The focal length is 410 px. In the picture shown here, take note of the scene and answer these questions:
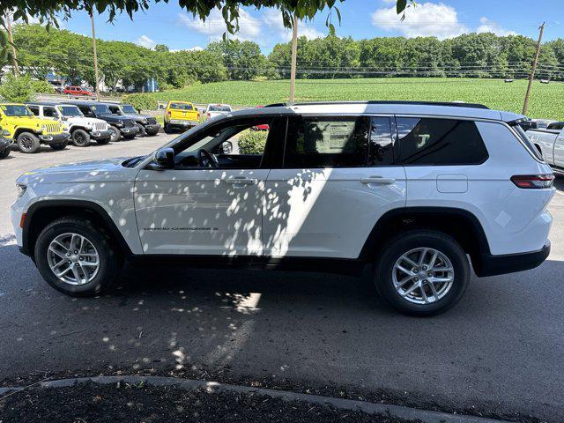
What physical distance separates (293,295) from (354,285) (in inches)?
31.1

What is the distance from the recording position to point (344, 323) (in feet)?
12.5

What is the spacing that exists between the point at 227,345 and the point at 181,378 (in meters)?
0.61

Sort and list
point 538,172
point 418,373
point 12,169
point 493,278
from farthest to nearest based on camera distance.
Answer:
point 12,169 → point 493,278 → point 538,172 → point 418,373

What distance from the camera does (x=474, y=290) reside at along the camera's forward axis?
15.0 feet

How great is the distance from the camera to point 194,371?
3.00m

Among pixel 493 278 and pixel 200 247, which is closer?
pixel 200 247

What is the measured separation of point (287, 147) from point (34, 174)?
102 inches

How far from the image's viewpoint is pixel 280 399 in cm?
256

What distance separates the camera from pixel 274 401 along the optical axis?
254 centimetres

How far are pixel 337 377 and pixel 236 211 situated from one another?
169cm

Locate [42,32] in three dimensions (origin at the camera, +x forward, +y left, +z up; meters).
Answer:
(76.44, 44.32, 33.22)

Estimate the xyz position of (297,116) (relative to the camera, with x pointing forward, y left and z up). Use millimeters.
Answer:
(3850, -144, 884)

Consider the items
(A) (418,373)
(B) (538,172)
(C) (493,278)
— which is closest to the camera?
(A) (418,373)

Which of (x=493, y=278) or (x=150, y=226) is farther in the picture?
(x=493, y=278)

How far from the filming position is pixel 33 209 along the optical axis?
13.1 ft

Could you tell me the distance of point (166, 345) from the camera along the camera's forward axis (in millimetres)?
3355

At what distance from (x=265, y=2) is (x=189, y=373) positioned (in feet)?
8.75

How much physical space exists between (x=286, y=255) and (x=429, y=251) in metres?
1.32

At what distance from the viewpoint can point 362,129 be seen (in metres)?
3.79

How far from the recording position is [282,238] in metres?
3.86

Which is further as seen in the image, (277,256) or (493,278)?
(493,278)

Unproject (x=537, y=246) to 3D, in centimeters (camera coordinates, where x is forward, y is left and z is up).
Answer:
(378, -233, -32)
